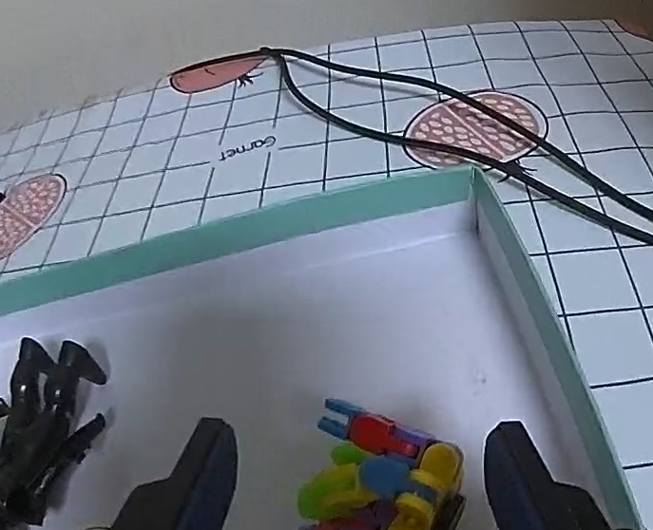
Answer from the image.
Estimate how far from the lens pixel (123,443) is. 19.0 cm.
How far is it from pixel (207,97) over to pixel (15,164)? 14.3 cm.
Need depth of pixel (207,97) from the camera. 34.1 cm.
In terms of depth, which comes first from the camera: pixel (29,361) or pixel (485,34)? Pixel (29,361).
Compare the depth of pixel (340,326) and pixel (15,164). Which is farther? Pixel (15,164).
